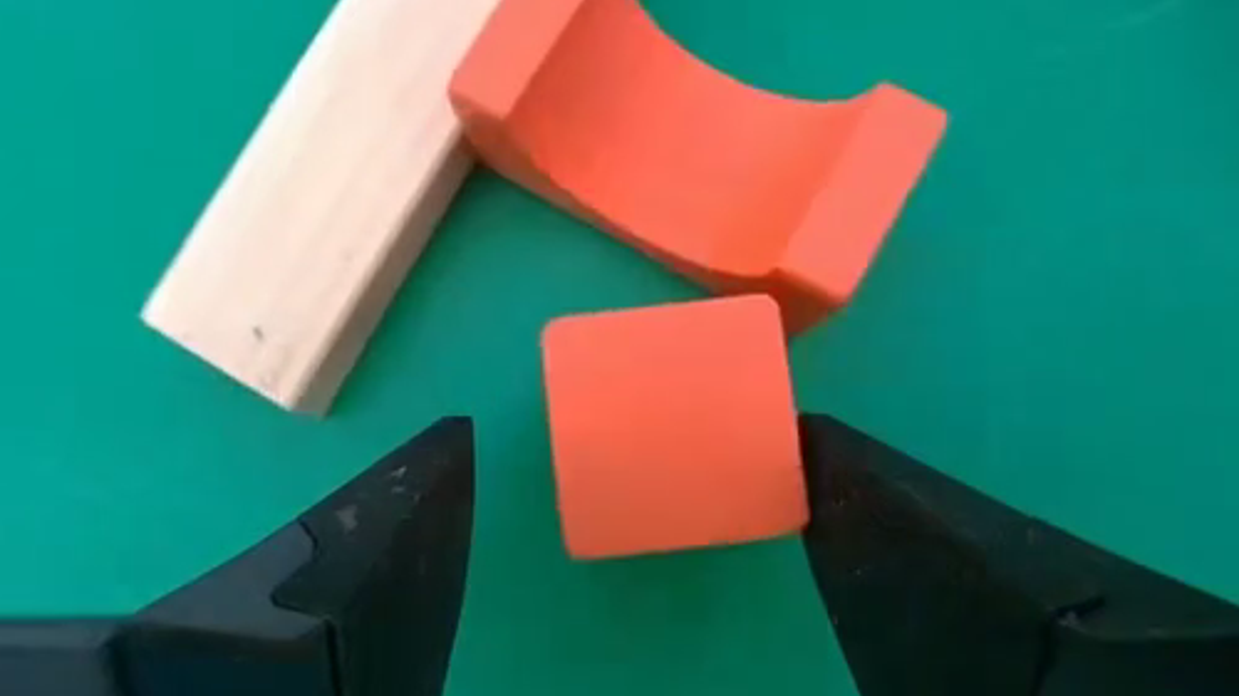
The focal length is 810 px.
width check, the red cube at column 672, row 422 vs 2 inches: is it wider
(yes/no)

no

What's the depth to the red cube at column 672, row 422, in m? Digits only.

0.097

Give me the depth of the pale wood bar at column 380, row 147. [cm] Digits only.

12.9

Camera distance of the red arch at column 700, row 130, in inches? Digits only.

4.9

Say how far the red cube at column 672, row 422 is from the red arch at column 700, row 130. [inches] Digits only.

2.0

